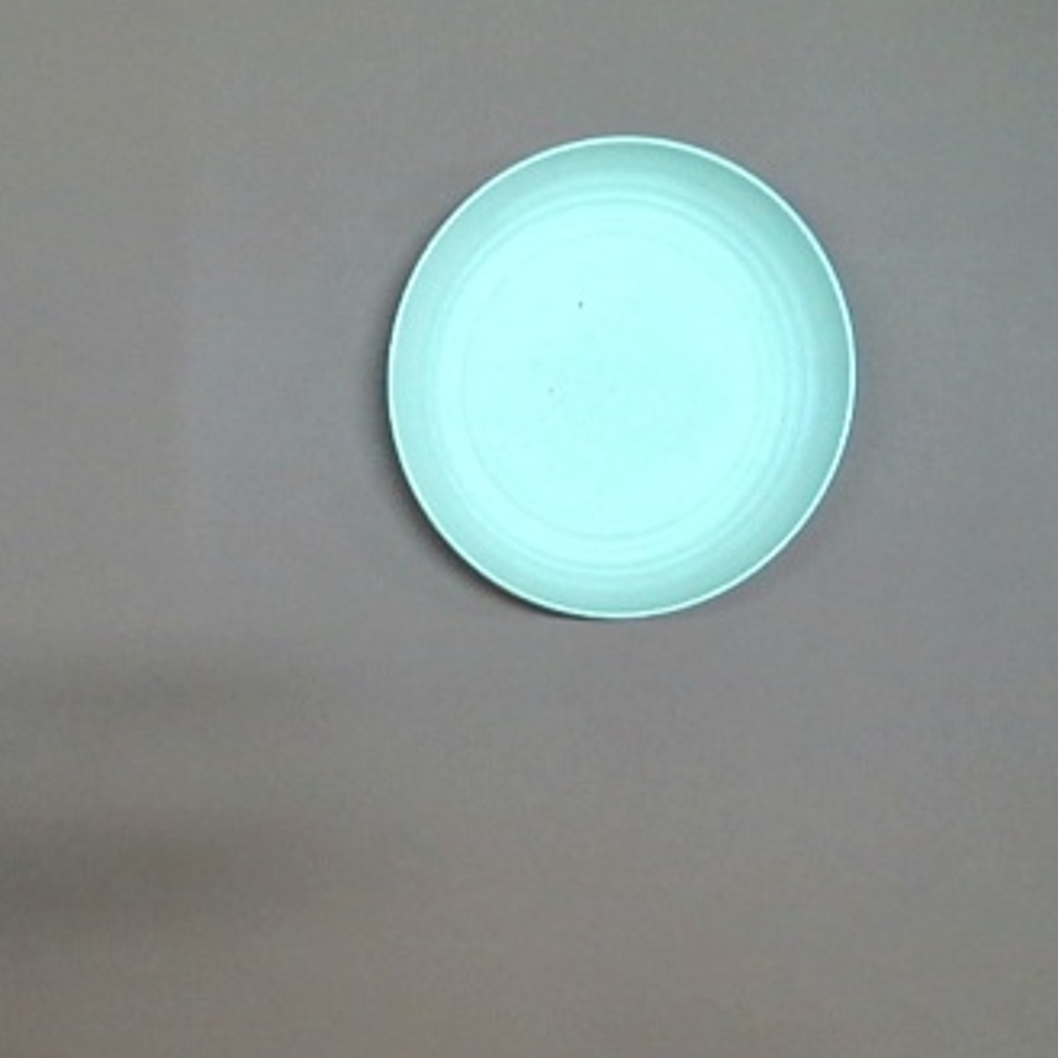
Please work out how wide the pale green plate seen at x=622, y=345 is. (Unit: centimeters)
About 22.5 cm.

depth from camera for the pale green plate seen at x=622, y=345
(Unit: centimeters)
About 61.2 cm.

